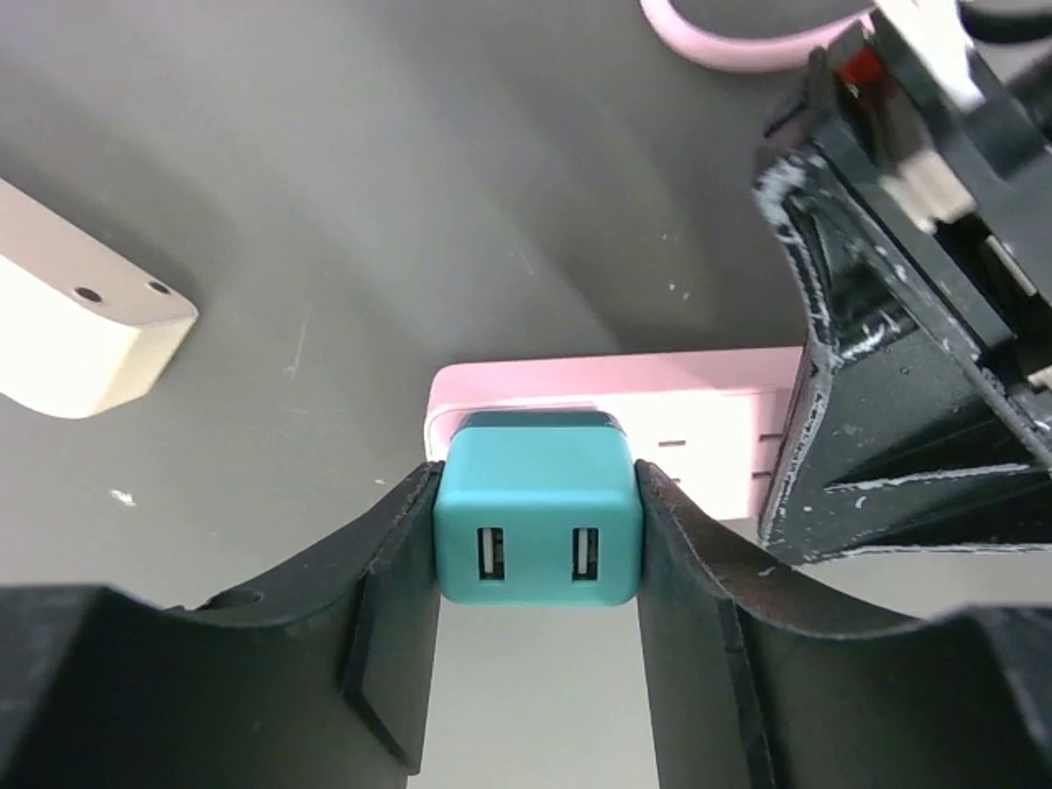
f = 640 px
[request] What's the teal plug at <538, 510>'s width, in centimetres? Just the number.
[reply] 3.9
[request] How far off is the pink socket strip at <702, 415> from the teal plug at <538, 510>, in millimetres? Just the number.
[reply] 67
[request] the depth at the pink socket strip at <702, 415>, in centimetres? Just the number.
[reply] 16.9
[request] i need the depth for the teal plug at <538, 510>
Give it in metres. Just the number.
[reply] 0.120
